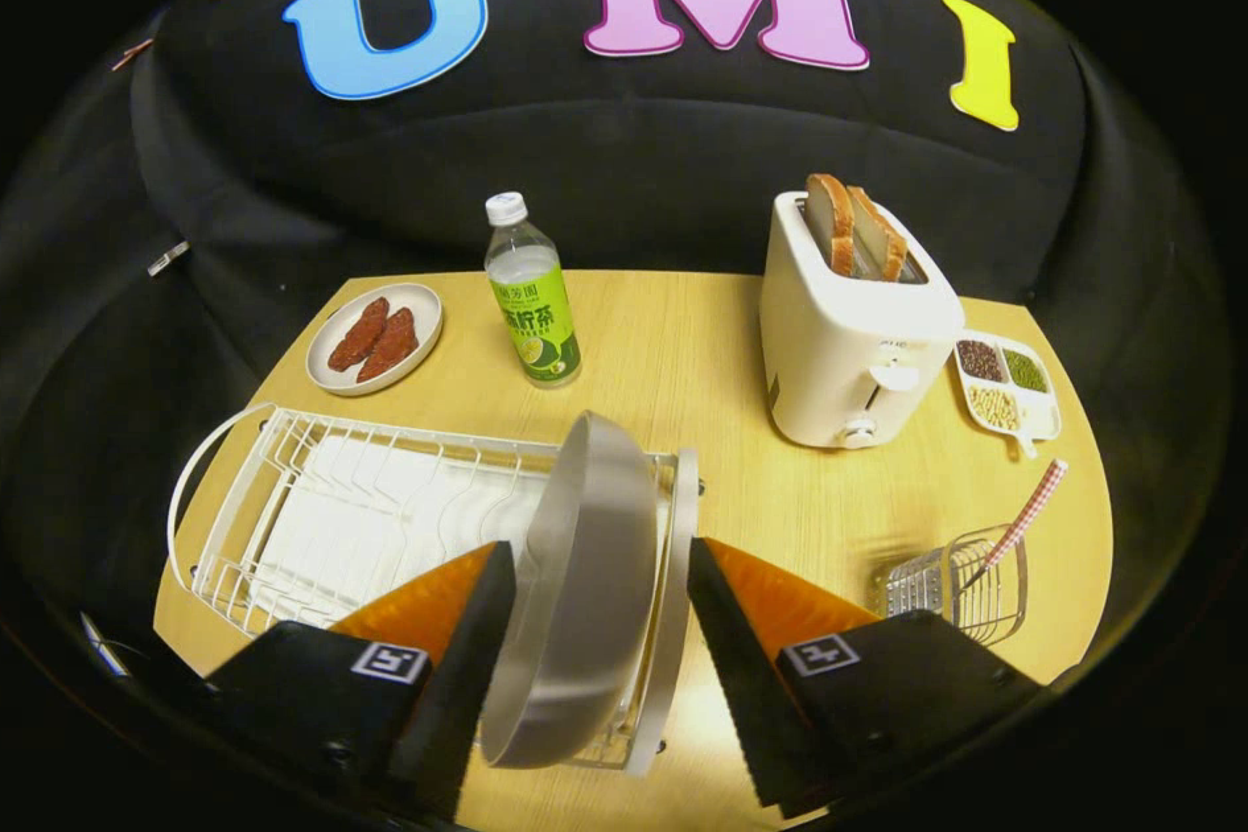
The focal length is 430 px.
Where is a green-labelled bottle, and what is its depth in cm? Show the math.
Pixel: (532, 299)
Opposite edges: (496, 299), (563, 280)
Apparent size = √((563 − 496)² + (299 − 280)²) = 70 px
Physical size ≈ 5.7 cm
Distance = focal length × physical size ÷ apparent size = 430 × 5.7 ÷ 70 = 35.0 cm
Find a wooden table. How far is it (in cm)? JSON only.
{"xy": [700, 346], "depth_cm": 44.7}
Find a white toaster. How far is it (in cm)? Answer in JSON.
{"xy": [856, 337], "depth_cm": 23.6}
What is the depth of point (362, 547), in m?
0.311
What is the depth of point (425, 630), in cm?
7.9
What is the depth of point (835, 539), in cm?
28.2
